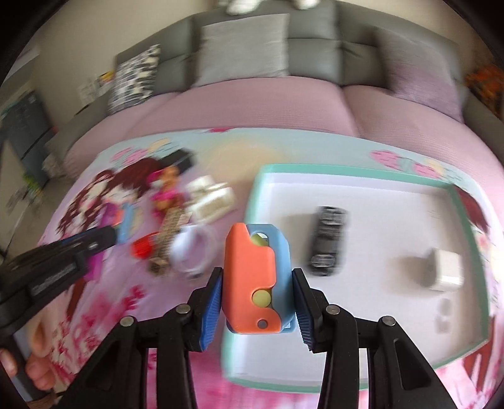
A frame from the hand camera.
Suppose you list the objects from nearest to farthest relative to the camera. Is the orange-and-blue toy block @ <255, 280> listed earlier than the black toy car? Yes.
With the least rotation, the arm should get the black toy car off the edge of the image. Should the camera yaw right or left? Left.
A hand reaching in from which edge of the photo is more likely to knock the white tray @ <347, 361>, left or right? Right.
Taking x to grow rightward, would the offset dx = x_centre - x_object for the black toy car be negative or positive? Negative.
